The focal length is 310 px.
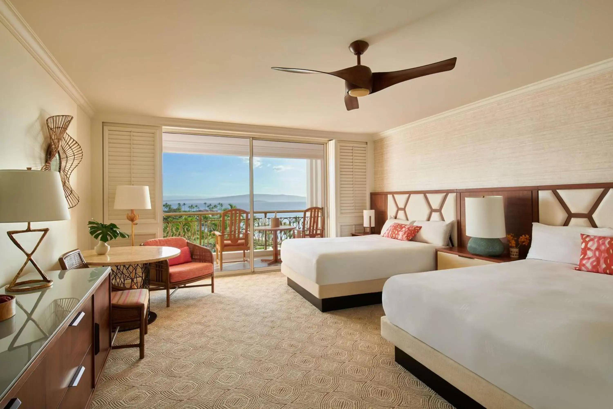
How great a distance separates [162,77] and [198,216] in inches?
162

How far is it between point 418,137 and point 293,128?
208 cm

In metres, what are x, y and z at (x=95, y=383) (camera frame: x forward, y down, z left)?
(1.87, 1.09, 1.28)

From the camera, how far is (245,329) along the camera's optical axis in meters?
2.99

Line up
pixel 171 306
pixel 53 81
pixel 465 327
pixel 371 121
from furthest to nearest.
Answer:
pixel 371 121 → pixel 171 306 → pixel 53 81 → pixel 465 327

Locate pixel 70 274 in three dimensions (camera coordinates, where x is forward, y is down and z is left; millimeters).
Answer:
(2068, 468, 1586)

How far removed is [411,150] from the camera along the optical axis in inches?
200

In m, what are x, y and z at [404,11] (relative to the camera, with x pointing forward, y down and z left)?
(2.01, -1.26, -0.64)

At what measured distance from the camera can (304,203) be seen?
9.20m

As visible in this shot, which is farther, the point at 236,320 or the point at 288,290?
the point at 288,290

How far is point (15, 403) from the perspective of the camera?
851mm

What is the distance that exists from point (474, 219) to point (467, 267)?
3.18 feet

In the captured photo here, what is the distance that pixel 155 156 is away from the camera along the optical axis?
15.0 ft

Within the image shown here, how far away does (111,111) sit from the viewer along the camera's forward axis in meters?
4.20

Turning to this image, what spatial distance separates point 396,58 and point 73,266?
326 centimetres

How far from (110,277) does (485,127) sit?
4.32m

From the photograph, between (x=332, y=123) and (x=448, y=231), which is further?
(x=332, y=123)

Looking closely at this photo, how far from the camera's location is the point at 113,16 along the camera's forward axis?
2035 millimetres

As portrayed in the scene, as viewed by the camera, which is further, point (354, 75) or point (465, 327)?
point (354, 75)

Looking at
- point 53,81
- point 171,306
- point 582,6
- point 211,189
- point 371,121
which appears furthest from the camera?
point 211,189

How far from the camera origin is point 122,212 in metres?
4.38

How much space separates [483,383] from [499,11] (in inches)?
88.5

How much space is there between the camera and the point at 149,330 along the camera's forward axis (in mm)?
2988
